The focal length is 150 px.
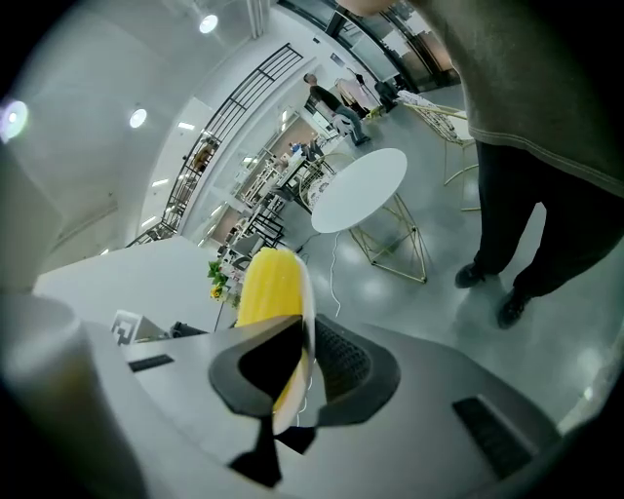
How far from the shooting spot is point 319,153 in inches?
93.82

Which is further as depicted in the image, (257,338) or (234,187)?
(234,187)

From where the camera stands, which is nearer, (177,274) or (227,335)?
(227,335)

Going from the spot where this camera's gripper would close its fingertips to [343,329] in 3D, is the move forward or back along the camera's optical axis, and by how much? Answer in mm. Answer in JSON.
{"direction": "back", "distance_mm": 24}

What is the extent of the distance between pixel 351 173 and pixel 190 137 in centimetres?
558.9

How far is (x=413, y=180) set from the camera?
3.842 ft

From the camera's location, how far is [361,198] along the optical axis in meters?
0.516

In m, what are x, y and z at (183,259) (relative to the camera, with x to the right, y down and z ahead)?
(-2.939, 0.292, 2.792)

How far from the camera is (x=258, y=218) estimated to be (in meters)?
3.144

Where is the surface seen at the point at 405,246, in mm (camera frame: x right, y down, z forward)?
(666, -7, 940)

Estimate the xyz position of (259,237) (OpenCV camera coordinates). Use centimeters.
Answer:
(-84.4, -16.3, 236.4)

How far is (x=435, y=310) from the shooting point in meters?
0.604

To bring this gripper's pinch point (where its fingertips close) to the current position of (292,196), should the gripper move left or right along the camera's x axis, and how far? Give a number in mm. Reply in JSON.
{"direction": "left", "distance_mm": 304}

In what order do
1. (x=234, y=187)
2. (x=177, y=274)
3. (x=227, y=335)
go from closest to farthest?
(x=227, y=335)
(x=177, y=274)
(x=234, y=187)

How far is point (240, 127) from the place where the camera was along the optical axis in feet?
11.259

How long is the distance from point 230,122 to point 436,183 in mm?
5416

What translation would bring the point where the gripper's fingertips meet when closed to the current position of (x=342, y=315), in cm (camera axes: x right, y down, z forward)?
(24.5, 45.8, 92.8)

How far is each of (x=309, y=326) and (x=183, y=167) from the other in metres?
6.143

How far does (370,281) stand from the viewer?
1.022 meters

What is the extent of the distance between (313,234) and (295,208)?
5.299 feet

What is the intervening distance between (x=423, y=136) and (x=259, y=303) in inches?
97.69

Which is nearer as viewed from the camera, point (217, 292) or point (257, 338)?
point (257, 338)

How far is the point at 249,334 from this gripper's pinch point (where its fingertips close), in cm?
4.6

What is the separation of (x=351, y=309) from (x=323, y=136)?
6.487 metres

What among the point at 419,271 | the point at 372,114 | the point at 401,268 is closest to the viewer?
the point at 419,271

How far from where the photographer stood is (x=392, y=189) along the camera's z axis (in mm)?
400

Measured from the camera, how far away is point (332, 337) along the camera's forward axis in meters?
0.083
